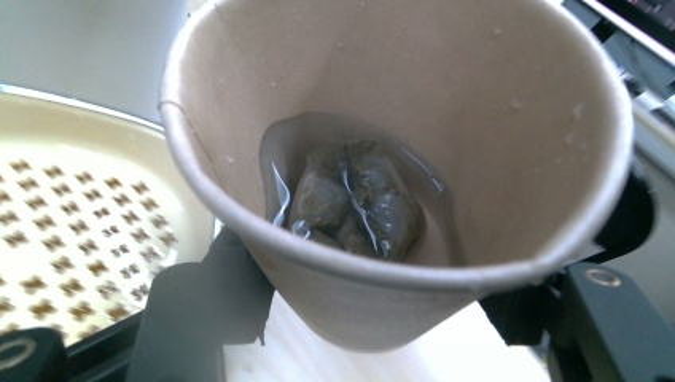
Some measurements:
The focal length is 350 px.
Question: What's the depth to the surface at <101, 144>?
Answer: Looks like 177 millimeters.

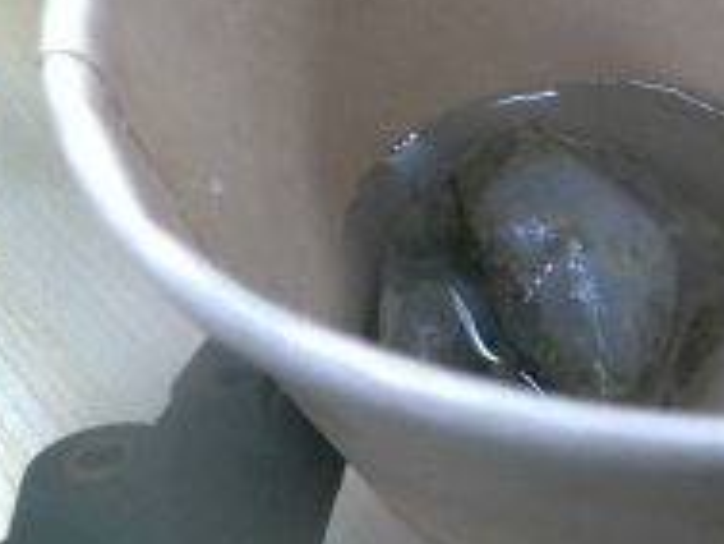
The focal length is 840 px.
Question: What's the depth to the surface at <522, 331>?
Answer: Looks like 88 millimeters.

